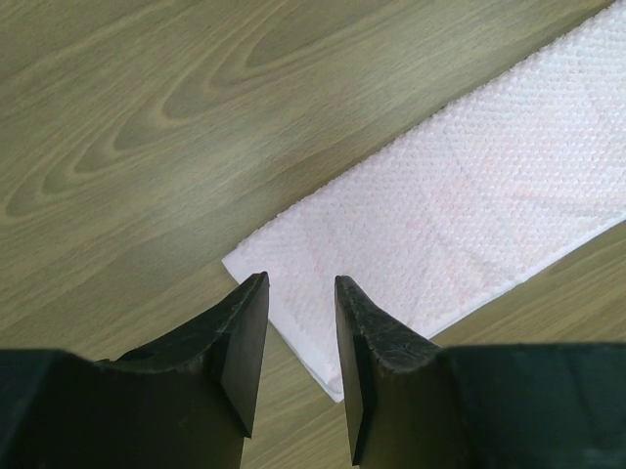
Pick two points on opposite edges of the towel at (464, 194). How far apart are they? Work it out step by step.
Real span ≈ 12.1 cm
Opposite edges: (419, 124), (520, 282)
Span in the image = √((520 - 419)² + (282 - 124)²) = 188 px
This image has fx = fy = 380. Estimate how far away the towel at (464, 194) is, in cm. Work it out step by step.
Depth = focal length × real span / span in the image = 380 × 12.1 / 188 = 24.5 cm
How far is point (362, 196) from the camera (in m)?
0.240
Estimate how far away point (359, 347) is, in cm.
8.7
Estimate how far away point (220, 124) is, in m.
0.228
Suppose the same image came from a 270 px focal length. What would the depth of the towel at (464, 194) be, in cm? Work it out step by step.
Depth = focal length × real span / span in the image = 270 × 12.1 / 188 = 17.4 cm
